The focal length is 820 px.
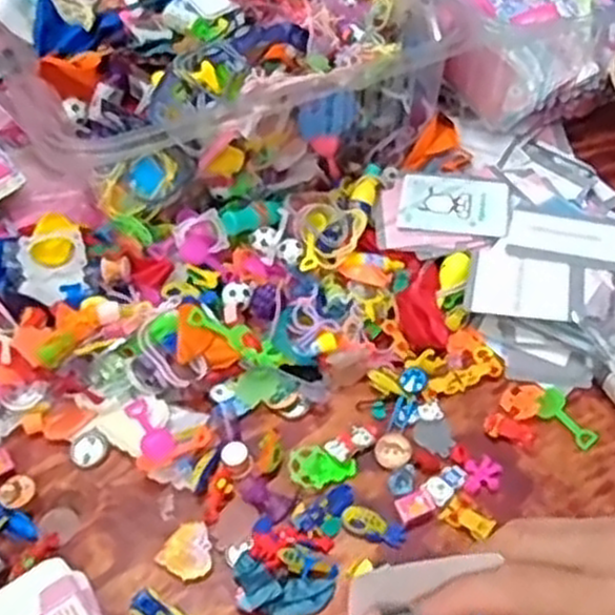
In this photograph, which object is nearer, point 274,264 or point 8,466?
point 8,466

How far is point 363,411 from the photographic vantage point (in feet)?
1.888

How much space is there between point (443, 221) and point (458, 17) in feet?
0.563

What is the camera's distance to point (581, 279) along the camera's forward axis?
596 mm

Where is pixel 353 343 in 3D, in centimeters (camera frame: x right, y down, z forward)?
(3.4, 2.5, 59.8)

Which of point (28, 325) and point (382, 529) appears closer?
point (382, 529)

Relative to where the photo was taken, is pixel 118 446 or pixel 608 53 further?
pixel 608 53

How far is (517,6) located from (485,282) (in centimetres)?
30.2

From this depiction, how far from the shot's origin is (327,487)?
54.0 centimetres

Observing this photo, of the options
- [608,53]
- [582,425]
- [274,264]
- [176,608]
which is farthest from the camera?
[608,53]

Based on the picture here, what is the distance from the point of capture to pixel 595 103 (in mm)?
751

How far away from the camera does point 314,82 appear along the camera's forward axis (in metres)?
0.605

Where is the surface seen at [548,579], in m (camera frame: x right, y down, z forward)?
(0.097, 0.109, 0.329)

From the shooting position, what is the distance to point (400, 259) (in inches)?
25.55

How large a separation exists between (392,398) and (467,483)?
7.9 centimetres

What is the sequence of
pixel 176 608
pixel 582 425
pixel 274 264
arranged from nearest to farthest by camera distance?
pixel 176 608, pixel 582 425, pixel 274 264

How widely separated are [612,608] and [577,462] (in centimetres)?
23.1

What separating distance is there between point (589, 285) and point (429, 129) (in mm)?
211

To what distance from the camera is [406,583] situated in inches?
13.63

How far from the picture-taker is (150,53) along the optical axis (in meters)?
0.635

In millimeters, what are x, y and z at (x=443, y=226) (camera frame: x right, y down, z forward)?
(110, -66, 650)

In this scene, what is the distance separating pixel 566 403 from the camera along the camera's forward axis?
0.571 metres

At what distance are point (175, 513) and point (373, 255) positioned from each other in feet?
0.793
